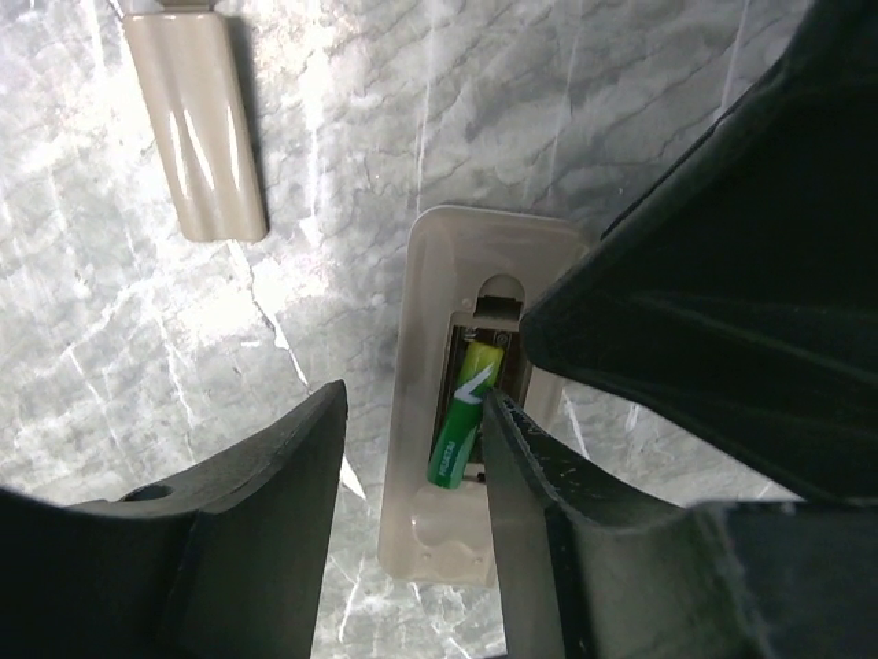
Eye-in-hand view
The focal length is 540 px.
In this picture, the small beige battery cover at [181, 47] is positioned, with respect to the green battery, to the left.
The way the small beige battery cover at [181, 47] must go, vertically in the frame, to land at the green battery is down.
